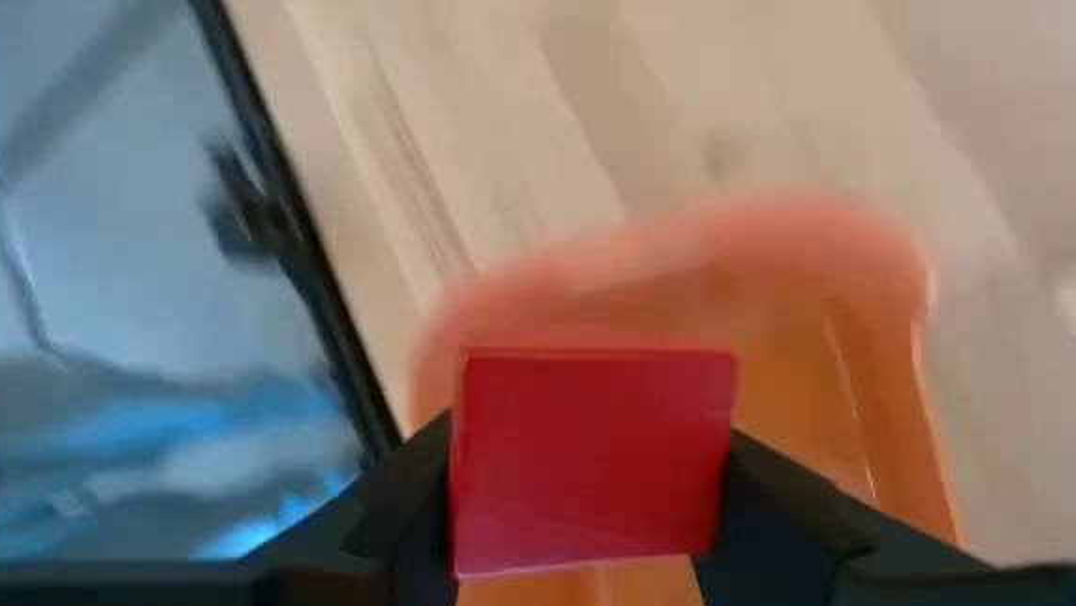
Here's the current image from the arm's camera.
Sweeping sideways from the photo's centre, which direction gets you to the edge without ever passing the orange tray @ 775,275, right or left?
left
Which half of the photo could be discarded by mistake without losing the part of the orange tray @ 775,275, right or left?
left
